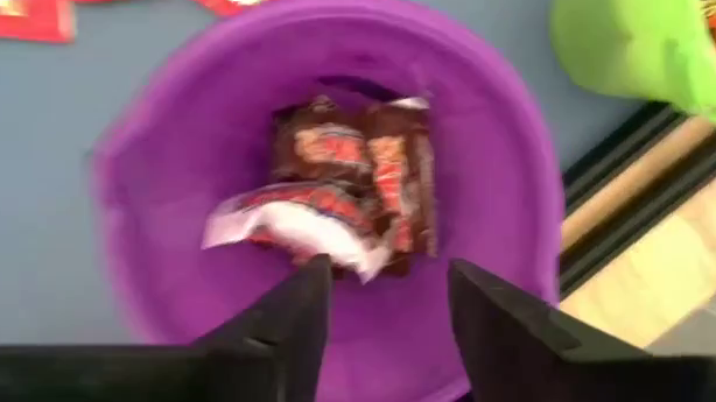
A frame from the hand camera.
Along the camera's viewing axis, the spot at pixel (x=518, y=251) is 151 mm out.
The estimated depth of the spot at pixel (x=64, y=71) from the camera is 230 mm.
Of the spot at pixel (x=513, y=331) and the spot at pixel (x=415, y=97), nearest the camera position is the spot at pixel (x=513, y=331).
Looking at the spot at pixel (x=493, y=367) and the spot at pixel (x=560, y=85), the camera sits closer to the spot at pixel (x=493, y=367).
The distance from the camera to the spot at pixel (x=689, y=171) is 274 mm.
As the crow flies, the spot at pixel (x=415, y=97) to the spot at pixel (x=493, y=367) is 123 mm.
